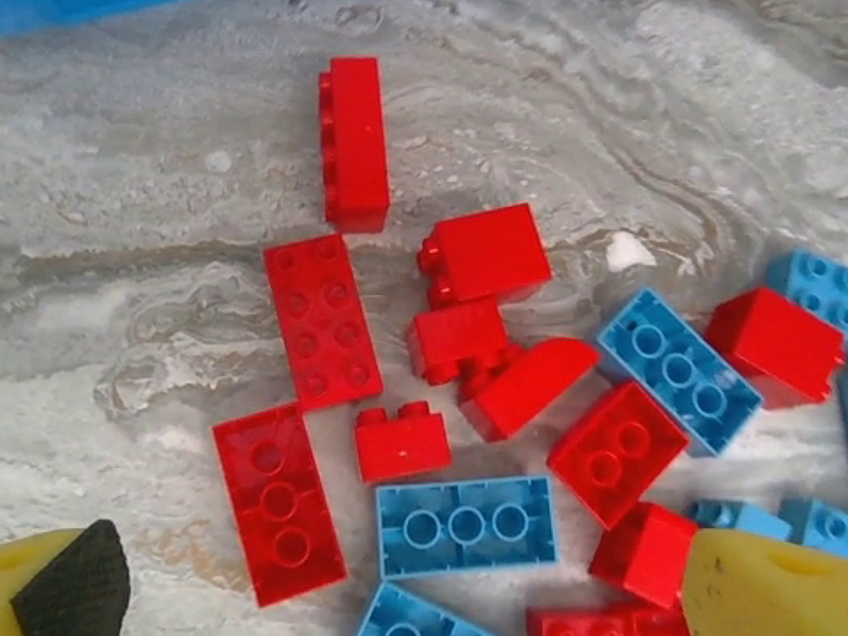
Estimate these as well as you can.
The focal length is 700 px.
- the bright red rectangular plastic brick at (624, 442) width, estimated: 4.6 cm
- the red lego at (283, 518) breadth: 3.1 cm
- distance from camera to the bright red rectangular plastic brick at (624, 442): 26.2 cm
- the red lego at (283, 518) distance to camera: 24.0 cm
